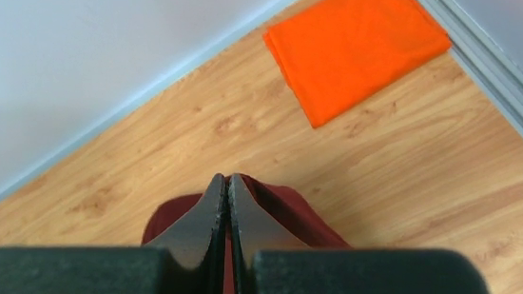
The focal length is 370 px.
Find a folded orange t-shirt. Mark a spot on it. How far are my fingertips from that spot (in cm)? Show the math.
Where the fingertips would meet: at (228, 184), depth: about 14.9 cm
Folded orange t-shirt: at (356, 38), depth: about 58.3 cm
Forward = object depth - fingertip depth = 58.3 - 14.9 = 43.4 cm
Right of the fingertips: about 20.0 cm
Down from the fingertips: about -17.2 cm
Total distance = sqrt(forward^2 + right^2 + down^2) = sqrt(43.4^2 + 20.0^2 + (-17.2)^2) = 50.8 cm
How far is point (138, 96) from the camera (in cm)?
78.6
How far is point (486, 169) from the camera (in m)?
0.463
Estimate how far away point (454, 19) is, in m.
0.555
